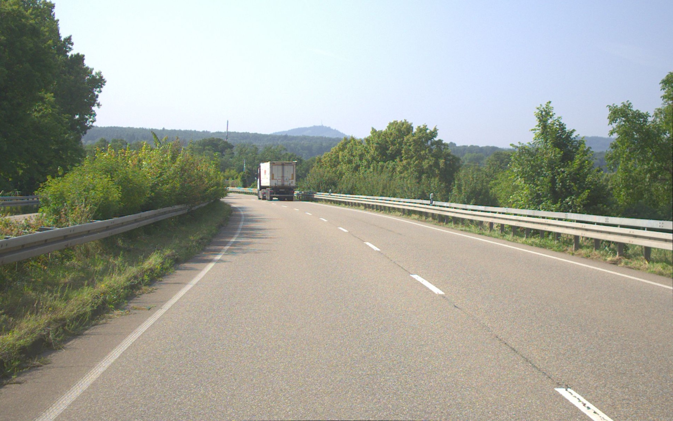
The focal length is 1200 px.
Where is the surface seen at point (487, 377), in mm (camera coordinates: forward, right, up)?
(9745, 1246, -1380)

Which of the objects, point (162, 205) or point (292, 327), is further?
point (162, 205)

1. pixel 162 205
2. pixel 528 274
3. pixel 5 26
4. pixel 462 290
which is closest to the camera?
pixel 462 290

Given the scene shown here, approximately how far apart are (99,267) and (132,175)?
645 centimetres

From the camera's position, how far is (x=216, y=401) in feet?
28.2

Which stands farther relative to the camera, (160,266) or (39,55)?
(39,55)

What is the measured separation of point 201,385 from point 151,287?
8.19m

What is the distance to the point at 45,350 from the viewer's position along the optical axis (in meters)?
10.7

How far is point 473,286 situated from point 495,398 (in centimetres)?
960

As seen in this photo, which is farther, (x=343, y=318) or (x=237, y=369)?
(x=343, y=318)

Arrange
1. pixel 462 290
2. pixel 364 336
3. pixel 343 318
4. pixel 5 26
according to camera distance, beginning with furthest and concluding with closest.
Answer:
pixel 5 26 → pixel 462 290 → pixel 343 318 → pixel 364 336

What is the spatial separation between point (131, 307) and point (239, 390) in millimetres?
5931

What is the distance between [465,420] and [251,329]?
510cm

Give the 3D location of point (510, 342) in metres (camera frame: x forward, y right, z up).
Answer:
(11.90, 1.75, -1.34)

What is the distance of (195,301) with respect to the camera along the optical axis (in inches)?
619

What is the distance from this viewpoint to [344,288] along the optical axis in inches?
700

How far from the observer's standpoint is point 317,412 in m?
8.25

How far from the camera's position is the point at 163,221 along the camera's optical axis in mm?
30752

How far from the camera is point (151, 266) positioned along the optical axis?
18.7 m

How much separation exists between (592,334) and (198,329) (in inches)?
163

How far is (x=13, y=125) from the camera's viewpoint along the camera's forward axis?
77314 millimetres

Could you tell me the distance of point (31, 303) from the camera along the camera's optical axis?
12.1 metres

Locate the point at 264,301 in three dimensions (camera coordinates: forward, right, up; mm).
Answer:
(15854, -921, -1251)
